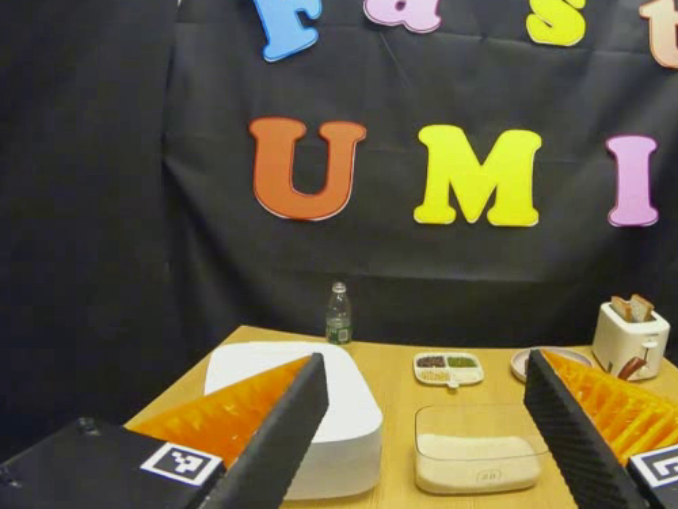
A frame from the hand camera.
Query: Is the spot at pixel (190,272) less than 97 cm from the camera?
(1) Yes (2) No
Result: 2
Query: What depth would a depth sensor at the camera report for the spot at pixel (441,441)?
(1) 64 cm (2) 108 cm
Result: 1
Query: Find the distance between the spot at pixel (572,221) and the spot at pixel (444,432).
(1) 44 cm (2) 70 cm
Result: 2
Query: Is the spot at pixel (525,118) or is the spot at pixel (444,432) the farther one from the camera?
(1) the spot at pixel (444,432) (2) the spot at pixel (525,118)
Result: 2
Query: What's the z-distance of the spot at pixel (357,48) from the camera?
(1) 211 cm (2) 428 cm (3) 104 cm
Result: 3
